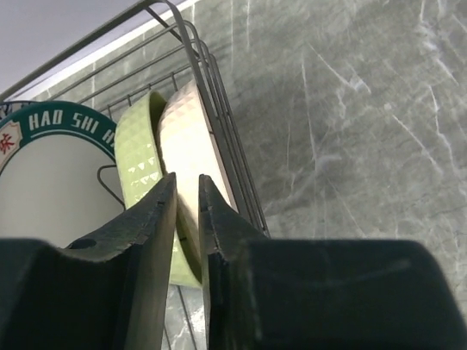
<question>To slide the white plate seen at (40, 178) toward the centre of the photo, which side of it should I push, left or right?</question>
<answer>left</answer>
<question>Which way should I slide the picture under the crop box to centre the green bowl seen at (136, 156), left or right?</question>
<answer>right</answer>
